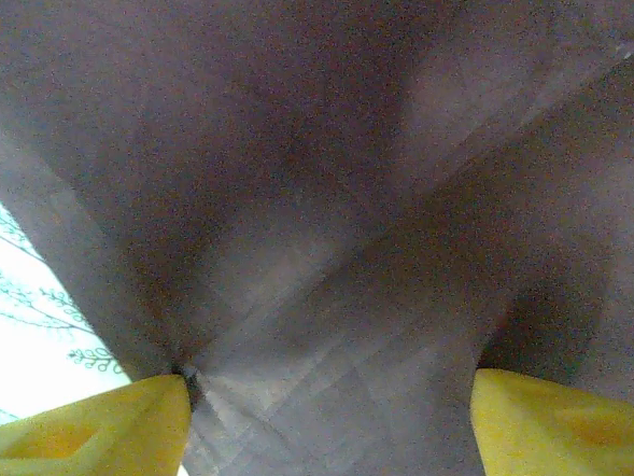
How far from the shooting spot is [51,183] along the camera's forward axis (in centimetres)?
7.4

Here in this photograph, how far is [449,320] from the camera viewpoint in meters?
0.086

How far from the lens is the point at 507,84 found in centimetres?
6.5

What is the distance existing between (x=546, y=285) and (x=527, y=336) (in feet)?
0.041

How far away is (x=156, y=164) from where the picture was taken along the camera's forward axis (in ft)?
0.236

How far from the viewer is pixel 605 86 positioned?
6.5 cm

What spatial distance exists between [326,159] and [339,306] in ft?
0.098

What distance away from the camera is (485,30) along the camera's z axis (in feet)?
0.204

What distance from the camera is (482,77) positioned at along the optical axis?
6.5 centimetres

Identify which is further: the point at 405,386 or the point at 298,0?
the point at 405,386

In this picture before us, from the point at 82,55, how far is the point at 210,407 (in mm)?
76

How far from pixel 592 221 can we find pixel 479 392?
4.1cm

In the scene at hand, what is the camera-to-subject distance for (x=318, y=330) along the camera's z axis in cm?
8.7

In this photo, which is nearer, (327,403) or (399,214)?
(399,214)

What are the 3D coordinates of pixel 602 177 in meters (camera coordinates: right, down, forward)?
(0.050, -0.011, 0.072)

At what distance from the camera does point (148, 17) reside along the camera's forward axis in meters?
0.062

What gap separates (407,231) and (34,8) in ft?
0.225

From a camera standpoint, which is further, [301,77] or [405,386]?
[405,386]

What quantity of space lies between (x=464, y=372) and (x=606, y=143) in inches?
2.09

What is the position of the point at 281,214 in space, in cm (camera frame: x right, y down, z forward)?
(-0.6, -0.4, 7.5)

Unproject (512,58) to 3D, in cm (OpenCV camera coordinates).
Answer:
(3.0, -2.8, 6.4)
